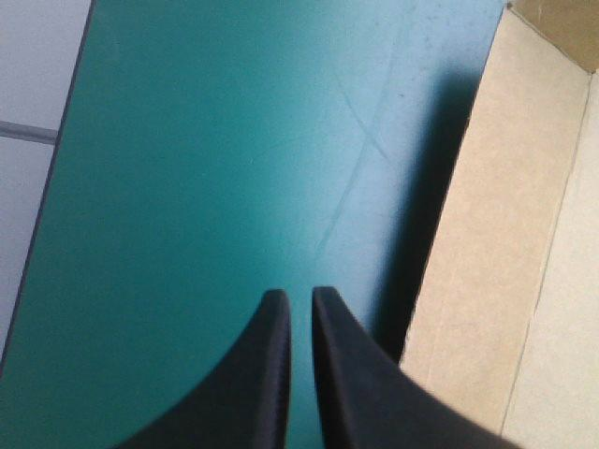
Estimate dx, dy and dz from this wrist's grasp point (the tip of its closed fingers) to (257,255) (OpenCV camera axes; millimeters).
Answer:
(-25, 3, 168)

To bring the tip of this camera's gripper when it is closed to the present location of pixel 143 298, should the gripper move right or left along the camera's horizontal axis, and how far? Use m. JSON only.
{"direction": "left", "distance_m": 0.095}

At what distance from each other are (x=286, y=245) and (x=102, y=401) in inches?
5.70

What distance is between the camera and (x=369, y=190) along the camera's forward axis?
29.3cm

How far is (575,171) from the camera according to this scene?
0.300 meters

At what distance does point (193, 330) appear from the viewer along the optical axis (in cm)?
28.5

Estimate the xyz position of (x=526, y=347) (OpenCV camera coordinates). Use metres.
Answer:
(0.145, 0.092, 0.294)

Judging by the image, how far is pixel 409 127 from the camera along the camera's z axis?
29.6 cm

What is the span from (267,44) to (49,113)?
5.54 inches

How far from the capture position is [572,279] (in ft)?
0.975

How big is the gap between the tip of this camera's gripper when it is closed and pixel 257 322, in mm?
26

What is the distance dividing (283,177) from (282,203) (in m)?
0.017

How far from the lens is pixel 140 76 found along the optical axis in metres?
0.290

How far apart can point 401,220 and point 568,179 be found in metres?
0.111

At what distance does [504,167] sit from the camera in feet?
0.974

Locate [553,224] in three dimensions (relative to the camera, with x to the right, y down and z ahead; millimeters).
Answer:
(164, 15, 298)

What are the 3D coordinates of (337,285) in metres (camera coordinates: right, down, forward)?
(0.026, 0.053, 0.290)

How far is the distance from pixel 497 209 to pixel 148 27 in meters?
0.248

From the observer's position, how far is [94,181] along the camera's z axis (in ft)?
0.939

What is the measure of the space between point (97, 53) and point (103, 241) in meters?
0.117

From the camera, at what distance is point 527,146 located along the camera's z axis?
299mm

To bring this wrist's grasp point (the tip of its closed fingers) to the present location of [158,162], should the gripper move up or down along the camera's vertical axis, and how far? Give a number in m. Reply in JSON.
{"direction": "up", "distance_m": 0.056}
